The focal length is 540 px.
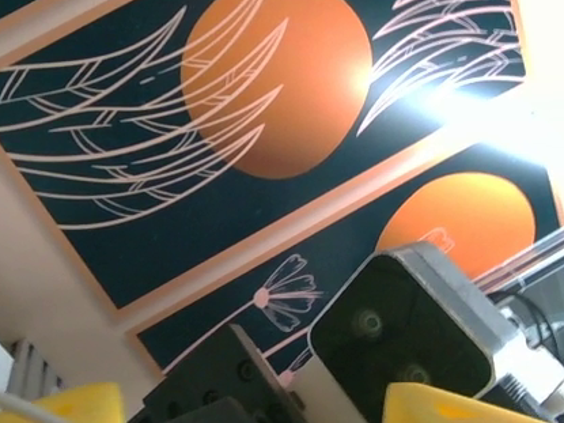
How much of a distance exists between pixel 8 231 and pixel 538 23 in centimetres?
69.5

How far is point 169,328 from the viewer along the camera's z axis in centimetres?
69.5

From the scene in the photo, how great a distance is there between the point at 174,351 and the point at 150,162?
0.263 meters

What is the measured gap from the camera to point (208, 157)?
2.070 ft

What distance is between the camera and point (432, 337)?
13.6cm

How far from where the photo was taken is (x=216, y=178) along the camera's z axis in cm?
64.4

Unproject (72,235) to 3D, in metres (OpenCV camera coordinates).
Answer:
(-0.244, 0.029, 0.611)

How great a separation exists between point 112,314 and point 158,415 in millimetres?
518

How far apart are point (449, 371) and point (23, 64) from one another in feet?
1.769

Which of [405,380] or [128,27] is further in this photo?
[128,27]

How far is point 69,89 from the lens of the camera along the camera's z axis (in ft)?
1.827

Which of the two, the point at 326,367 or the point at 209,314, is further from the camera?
the point at 209,314

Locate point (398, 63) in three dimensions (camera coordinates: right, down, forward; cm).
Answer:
(14.1, -18.0, 66.3)

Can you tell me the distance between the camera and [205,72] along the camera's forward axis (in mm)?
596

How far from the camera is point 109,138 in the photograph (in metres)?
0.587

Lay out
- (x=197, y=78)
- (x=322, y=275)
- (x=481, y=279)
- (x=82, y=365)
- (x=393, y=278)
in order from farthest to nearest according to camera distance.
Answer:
1. (x=481, y=279)
2. (x=322, y=275)
3. (x=82, y=365)
4. (x=197, y=78)
5. (x=393, y=278)

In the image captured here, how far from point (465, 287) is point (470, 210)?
667mm

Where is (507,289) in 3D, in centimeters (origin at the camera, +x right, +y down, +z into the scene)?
(32.6, 11.2, 79.9)

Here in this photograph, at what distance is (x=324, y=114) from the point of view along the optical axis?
658mm

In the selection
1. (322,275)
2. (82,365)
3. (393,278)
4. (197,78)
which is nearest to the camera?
(393,278)

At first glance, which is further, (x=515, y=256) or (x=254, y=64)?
(x=515, y=256)

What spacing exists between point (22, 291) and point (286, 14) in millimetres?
443

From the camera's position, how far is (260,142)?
0.645 metres
